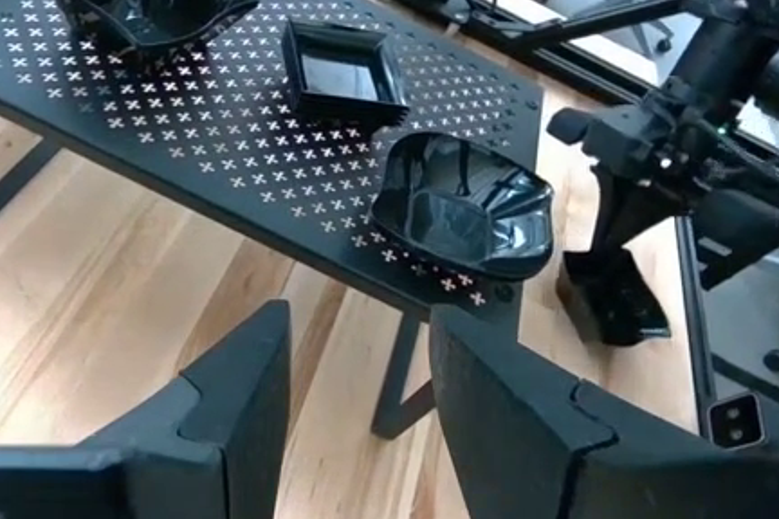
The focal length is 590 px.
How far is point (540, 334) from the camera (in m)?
0.487
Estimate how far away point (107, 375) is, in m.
0.358
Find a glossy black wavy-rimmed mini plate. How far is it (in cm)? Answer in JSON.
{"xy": [460, 208], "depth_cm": 29.5}
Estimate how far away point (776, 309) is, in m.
2.079
